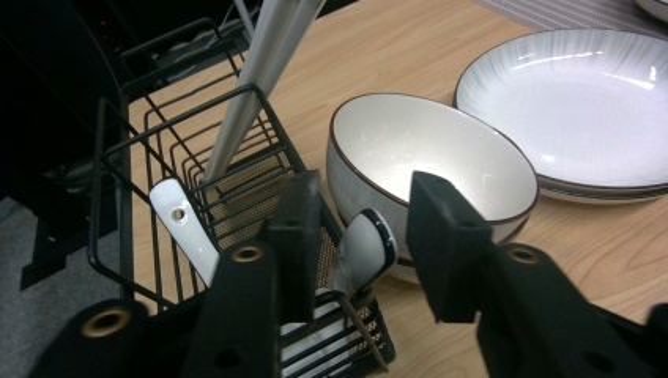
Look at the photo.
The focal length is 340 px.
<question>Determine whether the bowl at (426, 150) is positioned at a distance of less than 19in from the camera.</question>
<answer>yes</answer>
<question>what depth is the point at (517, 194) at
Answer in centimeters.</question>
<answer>Somewhere near 18.2cm.</answer>
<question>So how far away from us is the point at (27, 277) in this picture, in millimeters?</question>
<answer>It's 1134mm away.</answer>
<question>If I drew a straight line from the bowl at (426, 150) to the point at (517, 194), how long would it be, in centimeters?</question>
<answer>That's roughly 6.5cm.</answer>
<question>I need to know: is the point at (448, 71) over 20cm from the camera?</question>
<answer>yes</answer>
